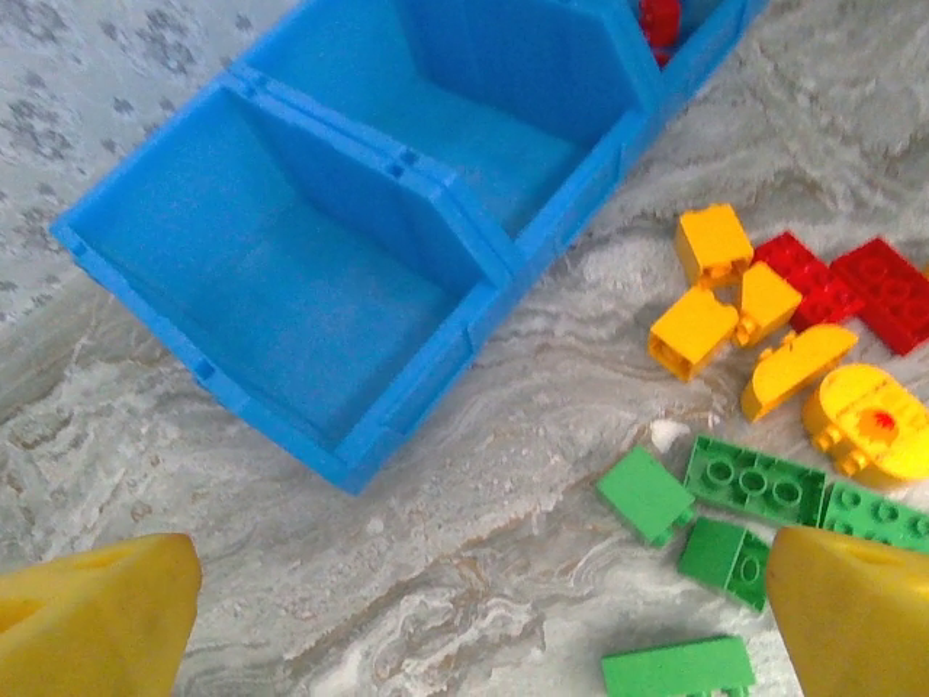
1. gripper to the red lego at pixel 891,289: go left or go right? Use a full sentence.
To line up with the red lego at pixel 891,289, the gripper must shift right.
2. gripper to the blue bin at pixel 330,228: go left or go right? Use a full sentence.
To line up with the blue bin at pixel 330,228, the gripper must shift left.
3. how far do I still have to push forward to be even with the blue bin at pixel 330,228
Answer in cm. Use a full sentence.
The approach depth from the fingertips to the blue bin at pixel 330,228 is about 36.8 centimetres.
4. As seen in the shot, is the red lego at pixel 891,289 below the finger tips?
No.
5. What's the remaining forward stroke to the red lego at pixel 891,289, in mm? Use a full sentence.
Looking down the gripper's axis, the fingertips are behind the red lego at pixel 891,289 by 233 millimetres.
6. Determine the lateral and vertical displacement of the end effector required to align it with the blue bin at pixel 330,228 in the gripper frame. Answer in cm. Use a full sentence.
The alignment correction needed for the blue bin at pixel 330,228 in the gripper frame is 11.5 centimetres to the left and 3.4 centimetres down.
